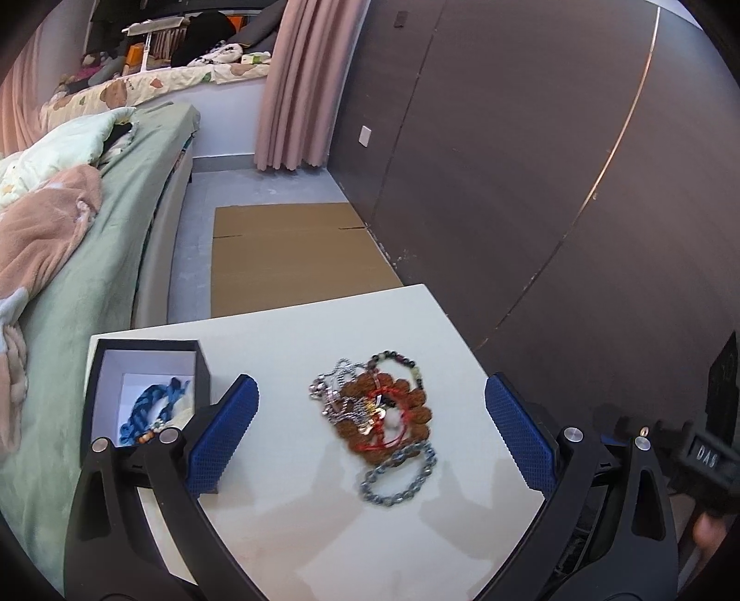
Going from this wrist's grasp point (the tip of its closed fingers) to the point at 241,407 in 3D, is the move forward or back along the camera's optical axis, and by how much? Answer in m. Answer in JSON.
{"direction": "back", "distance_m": 0.043}

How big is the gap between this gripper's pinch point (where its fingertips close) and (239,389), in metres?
0.062

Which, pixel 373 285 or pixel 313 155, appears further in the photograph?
pixel 313 155

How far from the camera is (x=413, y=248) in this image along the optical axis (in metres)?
1.008

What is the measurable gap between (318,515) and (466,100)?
3.129 feet

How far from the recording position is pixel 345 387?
24.9 cm

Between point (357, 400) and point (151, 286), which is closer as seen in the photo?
point (357, 400)

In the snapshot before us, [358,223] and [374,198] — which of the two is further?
[358,223]

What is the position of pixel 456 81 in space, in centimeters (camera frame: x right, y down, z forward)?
(26.9, -67.1, 66.9)

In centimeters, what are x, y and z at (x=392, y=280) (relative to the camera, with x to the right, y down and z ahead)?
(8.8, -6.1, 109.7)

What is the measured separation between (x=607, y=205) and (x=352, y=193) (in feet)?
3.960

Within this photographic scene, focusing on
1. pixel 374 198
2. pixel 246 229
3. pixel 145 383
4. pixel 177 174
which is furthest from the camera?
pixel 374 198

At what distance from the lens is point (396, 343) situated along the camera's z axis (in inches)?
12.60

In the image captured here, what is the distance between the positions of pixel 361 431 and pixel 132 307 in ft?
1.444

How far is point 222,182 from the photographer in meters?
1.329

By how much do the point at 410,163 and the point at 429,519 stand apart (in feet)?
3.382

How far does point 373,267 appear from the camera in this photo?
1.124m

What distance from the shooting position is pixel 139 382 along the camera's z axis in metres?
0.197

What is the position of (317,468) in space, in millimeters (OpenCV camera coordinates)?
(-45, 146, 207)

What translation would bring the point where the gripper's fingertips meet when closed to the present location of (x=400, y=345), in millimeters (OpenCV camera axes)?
(34, 21, 189)

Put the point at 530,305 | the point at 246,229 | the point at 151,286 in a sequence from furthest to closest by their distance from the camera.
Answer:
the point at 246,229 > the point at 530,305 > the point at 151,286

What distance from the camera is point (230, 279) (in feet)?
2.946

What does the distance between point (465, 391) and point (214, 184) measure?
5.127ft

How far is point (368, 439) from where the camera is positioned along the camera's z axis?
225mm

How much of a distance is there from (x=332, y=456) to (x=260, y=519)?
3.43 inches

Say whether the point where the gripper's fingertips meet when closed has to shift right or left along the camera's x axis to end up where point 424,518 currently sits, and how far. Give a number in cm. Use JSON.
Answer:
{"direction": "right", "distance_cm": 4.8}

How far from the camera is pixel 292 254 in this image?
1.061 metres
